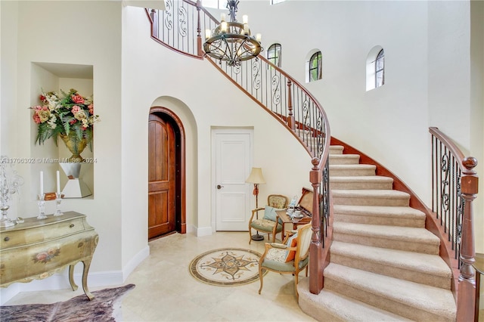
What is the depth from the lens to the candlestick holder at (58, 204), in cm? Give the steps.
Edge pixels: (60, 193), (58, 215)
Real span across the view ~ 25.8 cm
Span in the image = sqrt((60 - 58)**2 + (215 - 193)**2) = 22 px
Focal length ~ 230 px
Depth = focal length * real span / span in the image = 230 * 25.8 / 22 = 269.7 cm
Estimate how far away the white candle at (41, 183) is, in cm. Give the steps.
Edge pixels: (42, 170), (41, 199)
Real span across the view ~ 30.4 cm
Span in the image = sqrt((42 - 41)**2 + (199 - 170)**2) = 29 px
Depth = focal length * real span / span in the image = 230 * 30.4 / 29 = 241.1 cm
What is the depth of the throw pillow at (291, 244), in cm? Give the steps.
Edge pixels: (293, 234), (289, 261)
Real span across the view ~ 33.0 cm
Span in the image = sqrt((293 - 289)**2 + (261 - 234)**2) = 27 px
Depth = focal length * real span / span in the image = 230 * 33.0 / 27 = 281.1 cm
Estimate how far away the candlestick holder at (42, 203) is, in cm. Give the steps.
Edge pixels: (43, 192), (41, 219)
Real span across the view ~ 29.2 cm
Span in the image = sqrt((43 - 41)**2 + (219 - 192)**2) = 27 px
Depth = focal length * real span / span in the image = 230 * 29.2 / 27 = 248.7 cm
